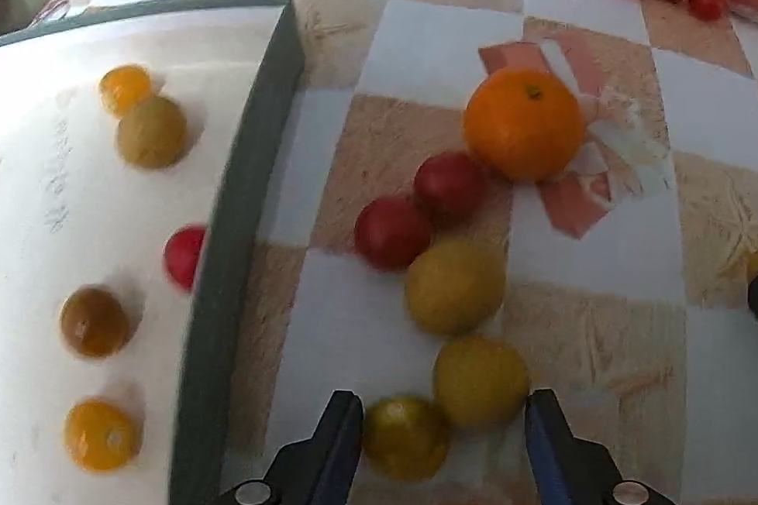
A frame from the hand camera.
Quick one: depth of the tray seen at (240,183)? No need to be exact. 12 centimetres or so.
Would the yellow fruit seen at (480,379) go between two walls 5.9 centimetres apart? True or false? true
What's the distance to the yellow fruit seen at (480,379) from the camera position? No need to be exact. Roughly 12 centimetres.
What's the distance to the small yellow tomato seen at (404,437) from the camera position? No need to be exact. The camera is 11 centimetres from the small yellow tomato seen at (404,437).
